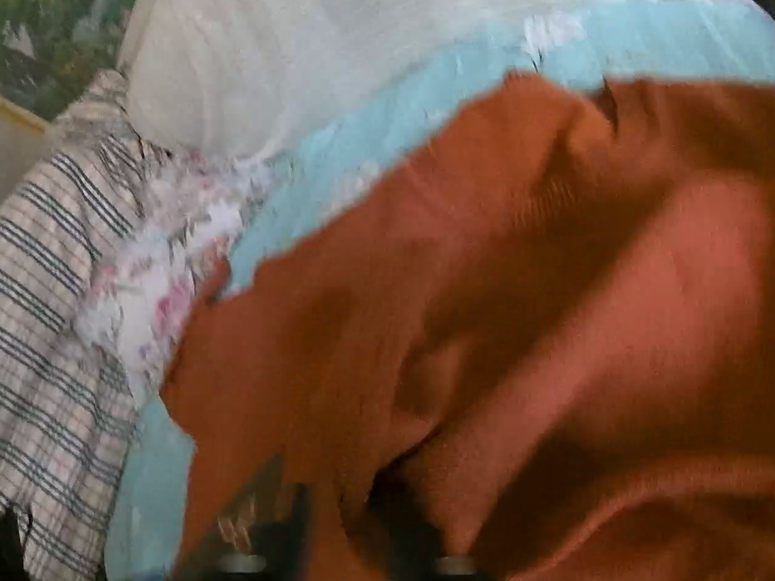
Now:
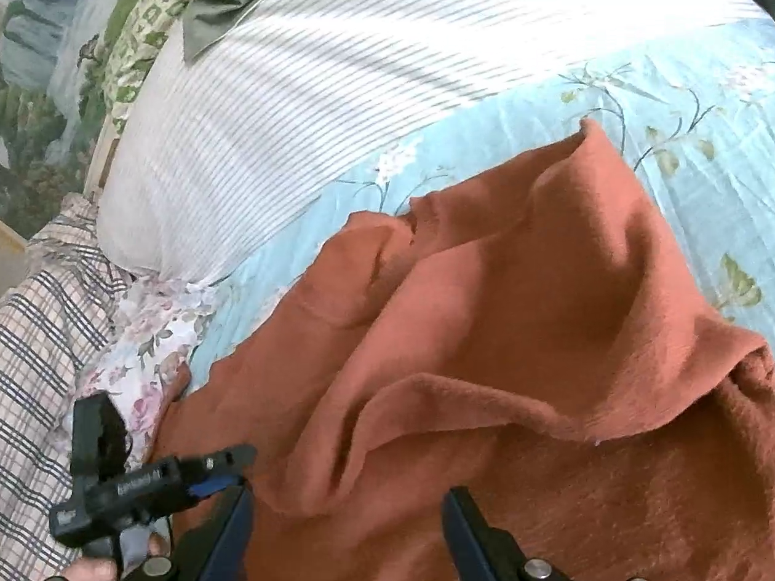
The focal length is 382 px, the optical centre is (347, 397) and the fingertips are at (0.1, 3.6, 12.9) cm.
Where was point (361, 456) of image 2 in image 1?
[585, 532]
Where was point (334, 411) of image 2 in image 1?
[526, 421]
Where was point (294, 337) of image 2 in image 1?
[405, 237]
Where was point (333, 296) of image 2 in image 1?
[476, 185]
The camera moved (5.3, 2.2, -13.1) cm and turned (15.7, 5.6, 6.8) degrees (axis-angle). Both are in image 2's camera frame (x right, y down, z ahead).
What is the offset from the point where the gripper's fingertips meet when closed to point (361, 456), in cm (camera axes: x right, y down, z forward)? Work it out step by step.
Match in image 1: (585, 532)
Lens distortion: too large to triangulate
Estimated depth ≈ 21.9 cm
Right of the camera = (x − centre x) × depth ÷ focal length = (361 − 347) × 21.9 ÷ 382 = 0.8 cm
Down from the camera = (y − centre y) × depth ÷ focal length = (456 − 397) × 21.9 ÷ 382 = 3.4 cm
Offset = (right, down, depth) − fingertips = (0.8, 3.4, 21.9) − (0.1, 3.6, 12.9) = (0.7, -0.2, 9.0) cm
Between the fingers? no
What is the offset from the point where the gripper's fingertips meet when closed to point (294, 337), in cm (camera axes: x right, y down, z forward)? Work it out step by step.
Match in image 1: (405, 237)
Lens distortion: small
Corrected for the turn = (405, 237) rotated by (-15.7, -5.6, -6.8) degrees = (352, 347)
Parallax in x = 352 − 294 = 58 px
Pixels from centre = 352 − 347 = 5 px
Depth = (focal length × move right − pixels from centre × move ahead) ÷ parallax = (382 × 5.3 − 5 × (-13.1)) ÷ 58 = (2024.6 − (-65.5)) ÷ 58 = 2090.1 ÷ 58 = 36.0 cm
Right of the camera = (x − centre x) × depth ÷ focal length = (294 − 347) × 36.0 ÷ 382 = -5.0 cm
Down from the camera = (y − centre y) × depth ÷ focal length = (337 − 397) × 36.0 ÷ 382 = -5.7 cm
Offset = (right, down, depth) − fingertips = (-5.0, -5.7, 36.0) − (0.1, 3.6, 12.9) = (-5.1, -9.3, 23.1) cm
Between the fingers? no
